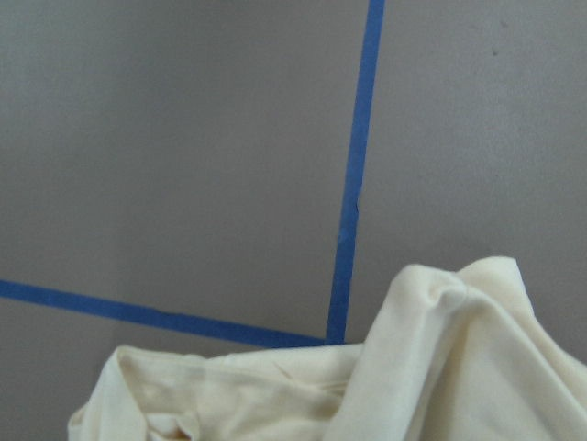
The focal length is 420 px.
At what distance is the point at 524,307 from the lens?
18.0 cm

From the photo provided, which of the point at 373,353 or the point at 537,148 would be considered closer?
the point at 373,353

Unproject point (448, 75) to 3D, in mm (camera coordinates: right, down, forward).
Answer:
(92, -86, 254)

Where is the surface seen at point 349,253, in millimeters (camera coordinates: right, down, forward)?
(31, 19, 234)

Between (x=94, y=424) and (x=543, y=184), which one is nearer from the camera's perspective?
(x=94, y=424)

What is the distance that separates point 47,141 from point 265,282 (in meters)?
0.170

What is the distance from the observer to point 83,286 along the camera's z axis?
0.246 metres

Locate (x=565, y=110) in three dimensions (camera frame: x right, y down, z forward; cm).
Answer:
(15.5, -6.2, 24.1)

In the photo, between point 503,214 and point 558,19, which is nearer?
point 503,214

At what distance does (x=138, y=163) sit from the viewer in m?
0.261

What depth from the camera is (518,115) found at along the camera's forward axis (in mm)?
244

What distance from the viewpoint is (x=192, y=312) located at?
0.235 meters

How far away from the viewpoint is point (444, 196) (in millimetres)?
237

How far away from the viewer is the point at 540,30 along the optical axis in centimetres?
25.5

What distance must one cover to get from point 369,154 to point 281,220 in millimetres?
64

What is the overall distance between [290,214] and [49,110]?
0.175 meters

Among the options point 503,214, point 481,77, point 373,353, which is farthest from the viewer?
point 481,77

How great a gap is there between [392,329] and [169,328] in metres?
0.127

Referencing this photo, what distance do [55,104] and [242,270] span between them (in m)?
0.169

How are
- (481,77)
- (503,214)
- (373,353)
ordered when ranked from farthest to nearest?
(481,77) > (503,214) > (373,353)

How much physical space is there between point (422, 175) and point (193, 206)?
0.133m

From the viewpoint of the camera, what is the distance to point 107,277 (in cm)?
24.6

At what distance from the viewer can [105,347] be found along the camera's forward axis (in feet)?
0.773
